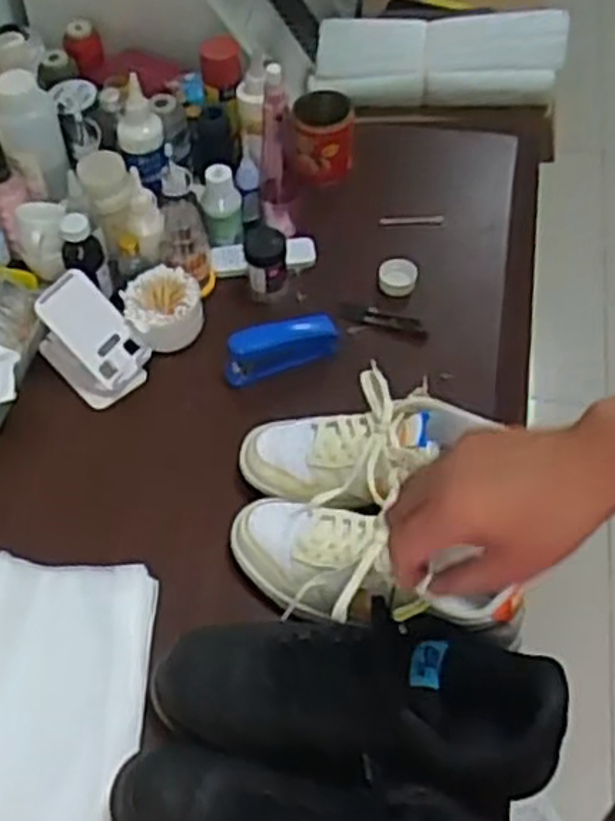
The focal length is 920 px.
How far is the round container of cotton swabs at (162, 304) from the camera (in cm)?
101.1
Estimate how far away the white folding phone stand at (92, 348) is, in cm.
95.7
